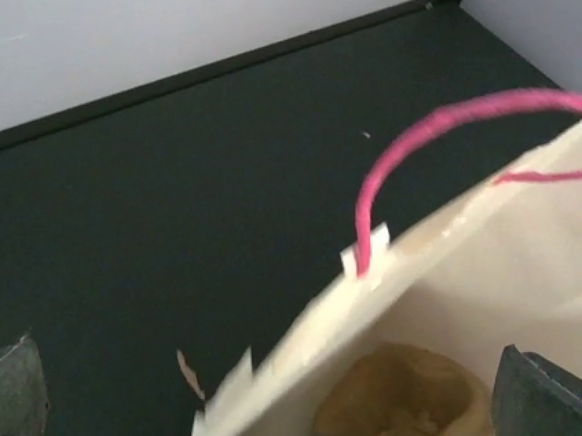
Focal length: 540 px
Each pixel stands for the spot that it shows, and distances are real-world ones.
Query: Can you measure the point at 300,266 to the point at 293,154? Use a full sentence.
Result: The real-world distance between the point at 300,266 and the point at 293,154 is approximately 5.1 in.
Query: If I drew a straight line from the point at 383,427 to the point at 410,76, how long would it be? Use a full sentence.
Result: The direct distance between the point at 383,427 and the point at 410,76 works out to 17.1 in.
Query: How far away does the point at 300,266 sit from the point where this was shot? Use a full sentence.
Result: The camera is separated from the point at 300,266 by 18.7 in.
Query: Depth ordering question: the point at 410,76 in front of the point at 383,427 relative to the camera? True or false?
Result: False.
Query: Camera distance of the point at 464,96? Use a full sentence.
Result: The range from the camera to the point at 464,96 is 26.1 in.
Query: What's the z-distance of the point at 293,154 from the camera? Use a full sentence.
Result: Along the camera's viewing axis, the point at 293,154 is 21.6 in out.
